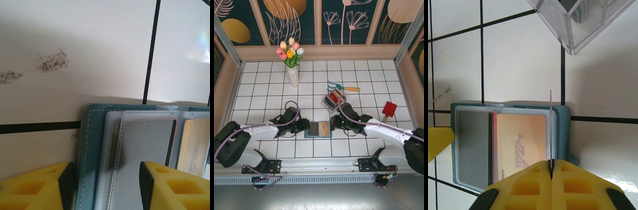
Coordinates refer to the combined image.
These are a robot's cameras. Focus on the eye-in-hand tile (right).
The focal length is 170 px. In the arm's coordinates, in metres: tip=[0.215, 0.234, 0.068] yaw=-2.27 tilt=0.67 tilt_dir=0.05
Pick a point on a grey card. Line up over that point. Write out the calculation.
Grey card: pixel (472, 146)
Spot straight below the gripper: (584, 147)
Gap right in the picture ≈ -0.125 m
Gap up in the picture ≈ -0.008 m
Picture right, in the arm's axes = (cos(yaw), sin(yaw)) = (cos(-2.27), sin(-2.27)) = (-0.644, -0.765)
Picture up, in the arm's axes = (-sin(yaw), cos(yaw)) = (0.765, -0.644)
Move = gap right · picture right + gap up · picture up = -0.125 · (-0.644, -0.765) + (-0.008) · (0.765, -0.644) = (0.074, 0.101) m
Goal = tip + move = (0.215, 0.234) + (0.074, 0.101) = (0.289, 0.335) m
Length of the move = √(0.074² + 0.101²) = 0.125 m
Already lined up (within 0.02 m)? 0.125 ≥ 0.02, so no
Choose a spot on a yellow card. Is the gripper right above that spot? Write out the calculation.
Yellow card: pixel (522, 144)
Spot straight below the gripper: (584, 147)
Gap right in the picture ≈ -0.055 m
Gap up in the picture ≈ 0.000 m
Picture right, in the arm's axes = (cos(yaw), sin(yaw)) = (cos(-2.27), sin(-2.27)) = (-0.644, -0.765)
Picture up, in the arm's axes = (-sin(yaw), cos(yaw)) = (0.765, -0.644)
Move = gap right · picture right + gap up · picture up = -0.055 · (-0.644, -0.765) + 0.000 · (0.765, -0.644) = (0.035, 0.042) m
Goal = tip + move = (0.215, 0.234) + (0.035, 0.042) = (0.250, 0.276) m
Length of the move = √(0.035² + 0.042²) = 0.055 m
Lined up (within 0.02 m)? 0.055 ≥ 0.02, so no
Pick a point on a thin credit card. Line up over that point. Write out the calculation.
Thin credit card: pixel (550, 127)
Spot straight below the gripper: (584, 147)
Gap right in the picture ≈ -0.025 m
Gap up in the picture ≈ 0.018 m
Picture right, in the arm's axes = (cos(yaw), sin(yaw)) = (cos(-2.27), sin(-2.27)) = (-0.644, -0.765)
Picture up, in the arm's axes = (-sin(yaw), cos(yaw)) = (0.765, -0.644)
Move = gap right · picture right + gap up · picture up = -0.025 · (-0.644, -0.765) + 0.018 · (0.765, -0.644) = (0.030, 0.008) m
Goal = tip + move = (0.215, 0.234) + (0.030, 0.008) = (0.245, 0.242) m
Length of the move = √(0.030² + 0.008²) = 0.031 m
Already lined up (within 0.02 m)? 0.031 ≥ 0.02, so no
